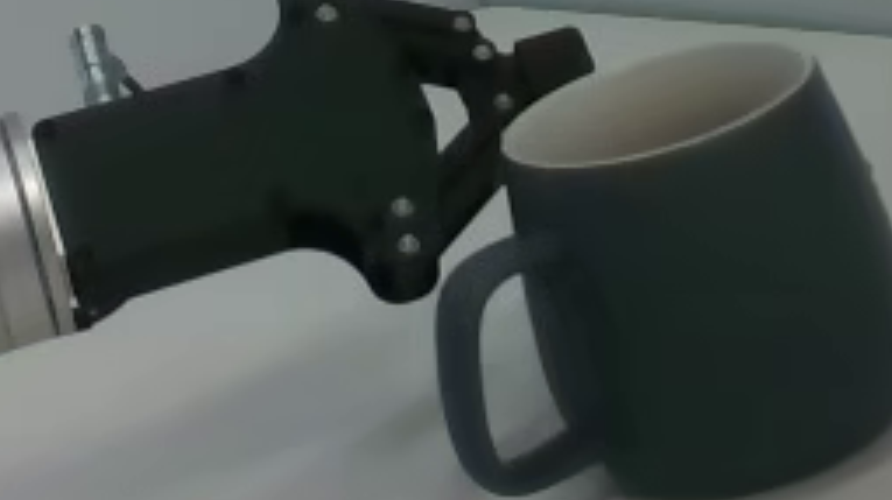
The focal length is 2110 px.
Q: In the frame, is the handle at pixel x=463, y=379 to the right or to the left of the cup?
A: left
Q: To place the handle at the cup, would a person move it down or up in the picture?
A: up
Q: From what you can see, is the cup too wide to fit between fingers opened to 7 inches? Yes or no?
A: No
